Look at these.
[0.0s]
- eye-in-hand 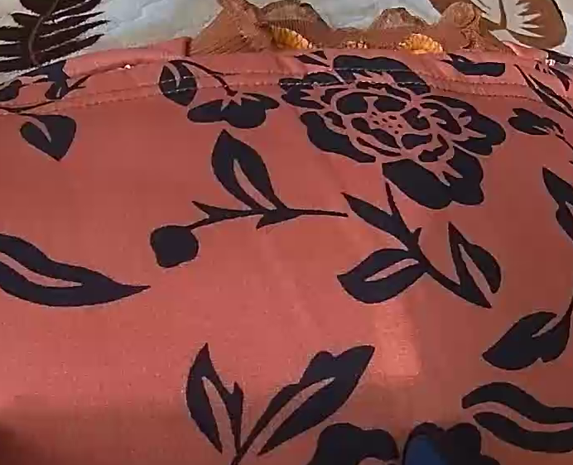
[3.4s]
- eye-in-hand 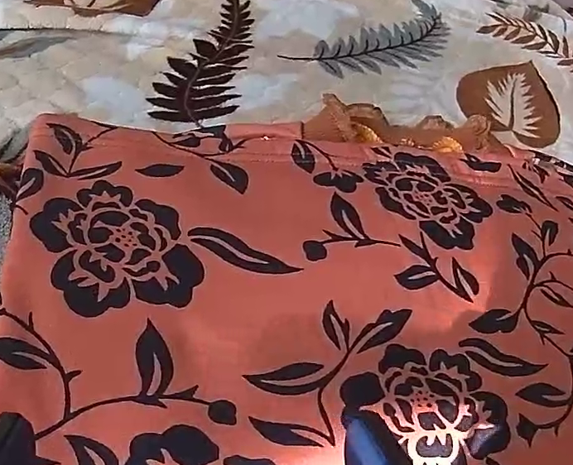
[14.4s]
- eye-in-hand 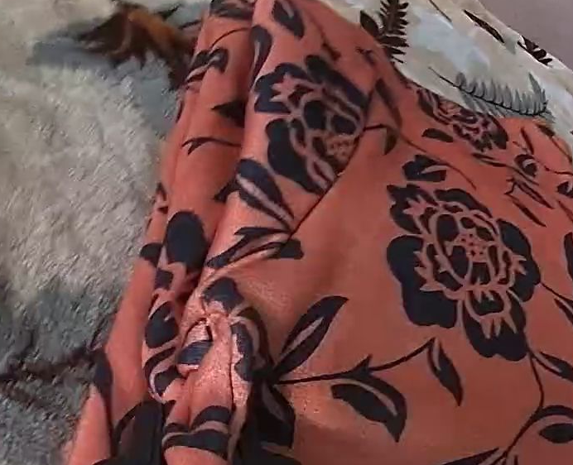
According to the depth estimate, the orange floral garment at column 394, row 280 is 14.9 cm from the camera.
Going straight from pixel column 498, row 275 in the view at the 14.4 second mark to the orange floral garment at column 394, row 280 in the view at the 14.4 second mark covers 5.0 cm.
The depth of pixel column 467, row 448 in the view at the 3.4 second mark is 18.6 cm.
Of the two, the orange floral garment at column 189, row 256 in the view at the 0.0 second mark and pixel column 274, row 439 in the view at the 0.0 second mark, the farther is the orange floral garment at column 189, row 256 in the view at the 0.0 second mark.
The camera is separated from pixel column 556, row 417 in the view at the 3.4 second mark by 20.2 cm.
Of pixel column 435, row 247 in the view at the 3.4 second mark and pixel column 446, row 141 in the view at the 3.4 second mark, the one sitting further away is pixel column 446, row 141 in the view at the 3.4 second mark.
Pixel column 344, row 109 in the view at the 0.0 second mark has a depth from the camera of 16.6 cm.
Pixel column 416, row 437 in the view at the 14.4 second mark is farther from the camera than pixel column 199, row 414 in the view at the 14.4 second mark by 3.1 cm.
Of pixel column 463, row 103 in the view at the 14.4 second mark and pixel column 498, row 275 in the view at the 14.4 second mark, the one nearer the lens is pixel column 498, row 275 in the view at the 14.4 second mark.
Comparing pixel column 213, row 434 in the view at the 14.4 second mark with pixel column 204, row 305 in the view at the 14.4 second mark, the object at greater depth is pixel column 204, row 305 in the view at the 14.4 second mark.
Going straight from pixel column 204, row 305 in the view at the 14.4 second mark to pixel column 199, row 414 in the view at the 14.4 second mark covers 2.7 cm.
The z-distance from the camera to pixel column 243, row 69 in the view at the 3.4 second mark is 38.4 cm.
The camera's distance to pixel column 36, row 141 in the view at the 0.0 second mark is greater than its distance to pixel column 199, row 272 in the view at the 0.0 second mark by 2.3 cm.
